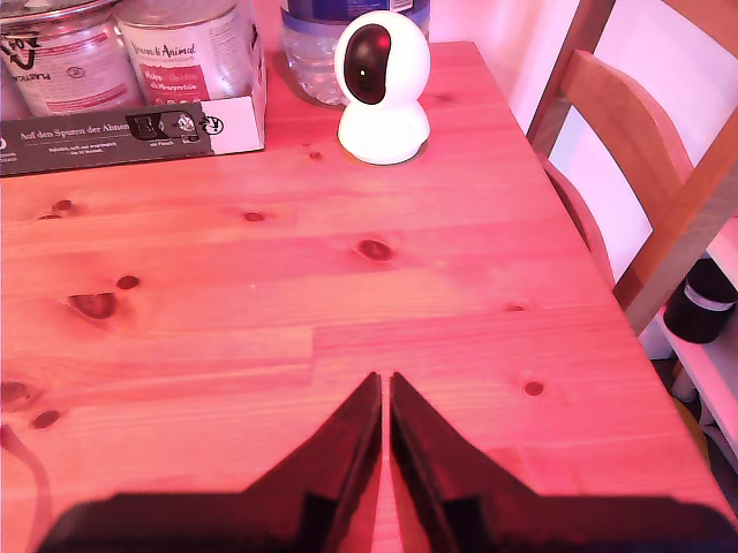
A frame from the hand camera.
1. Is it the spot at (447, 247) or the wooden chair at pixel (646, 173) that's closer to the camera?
the spot at (447, 247)
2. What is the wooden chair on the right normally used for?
Sitting on
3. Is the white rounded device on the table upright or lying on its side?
It is standing upright.
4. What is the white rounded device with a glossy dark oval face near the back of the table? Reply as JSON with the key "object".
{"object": "security camera"}
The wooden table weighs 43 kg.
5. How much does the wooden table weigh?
The wooden table weighs 43 kg.
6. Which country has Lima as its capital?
Lima is the capital of Peru.
